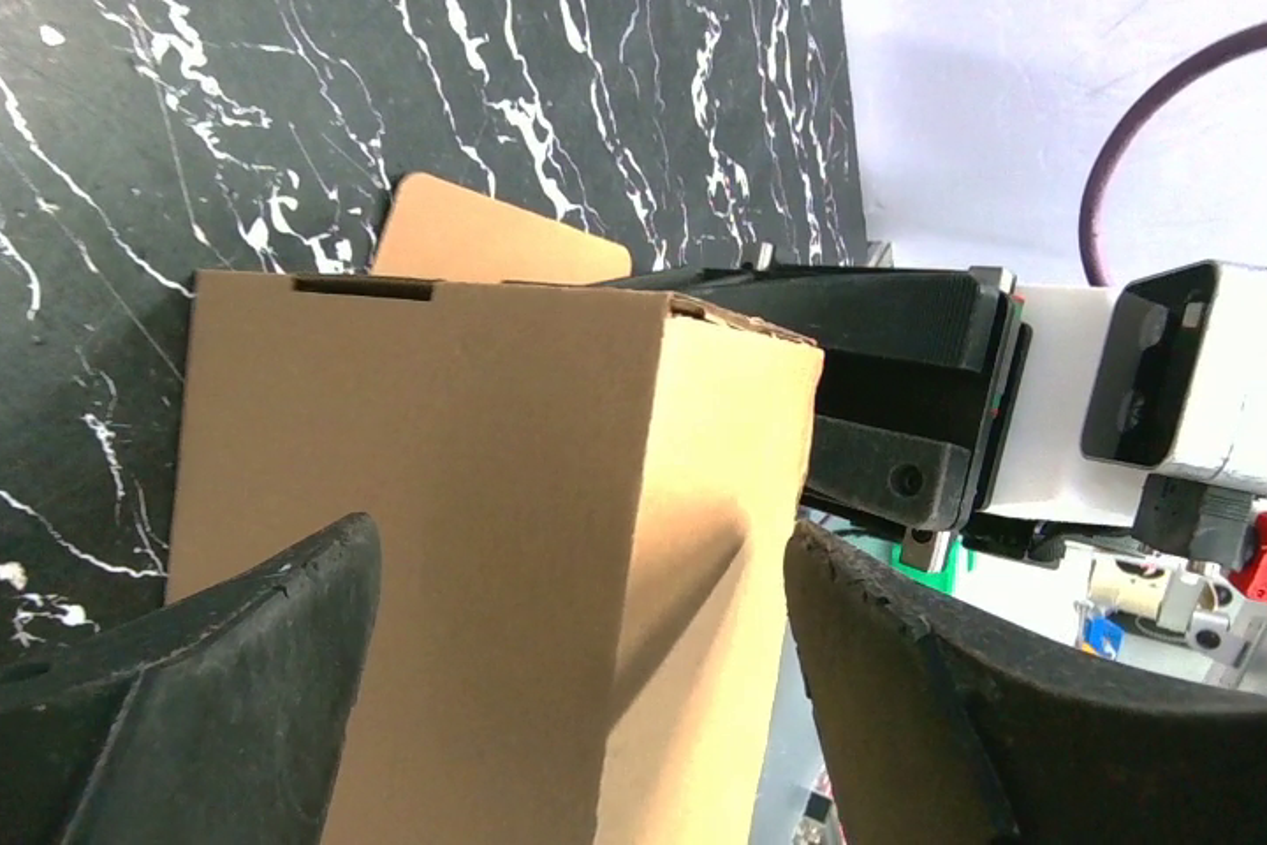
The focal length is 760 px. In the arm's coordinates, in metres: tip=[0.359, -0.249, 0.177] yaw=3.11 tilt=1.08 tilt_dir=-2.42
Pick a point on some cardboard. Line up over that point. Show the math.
Cardboard: at (558, 430)
Where the gripper would land: (234, 431)
Offset right in the picture ≈ -0.013 m, ignoring height (the point only appears right of the landing spot because of the viewpoint)
Offset up in the picture ≈ 0.021 m
Picture right, in the arm's axes = (cos(yaw), sin(yaw)) = (cos(3.11), sin(3.11)) = (-1.000, 0.032)
Picture up, in the arm's axes = (-sin(yaw), cos(yaw)) = (-0.032, -1.000)
Move = offset right × picture right + offset up × picture up = -0.013 × (-1.000, 0.032) + 0.021 × (-0.032, -1.000) = (0.012, -0.021) m
New position = tip + move = (0.359, -0.249) + (0.012, -0.021) = (0.371, -0.270) m
Length of the move = √(0.012² + (-0.021)²) = 0.024 m
Already lined up (within 0.02 m)? 0.024 ≥ 0.02, so no
